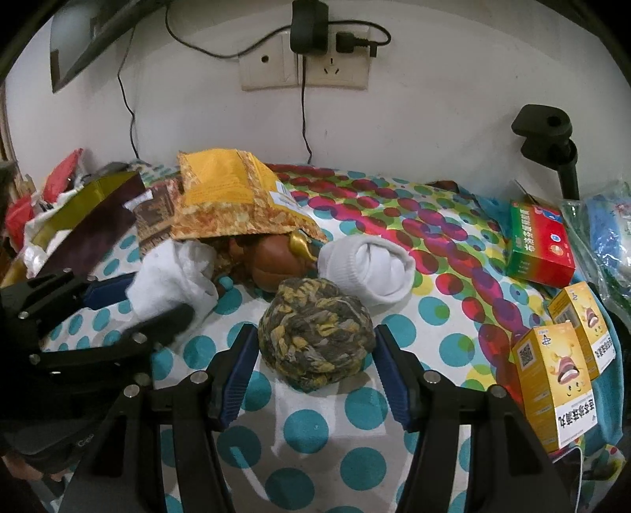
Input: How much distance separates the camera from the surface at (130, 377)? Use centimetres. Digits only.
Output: 7.0
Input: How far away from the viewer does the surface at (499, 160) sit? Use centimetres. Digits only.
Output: 22.6
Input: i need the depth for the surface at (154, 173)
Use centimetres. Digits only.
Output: 36.0
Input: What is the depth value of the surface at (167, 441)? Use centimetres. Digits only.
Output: 9.2
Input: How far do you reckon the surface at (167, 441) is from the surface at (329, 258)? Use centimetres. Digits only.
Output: 14.5
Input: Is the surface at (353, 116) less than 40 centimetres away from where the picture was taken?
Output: Yes
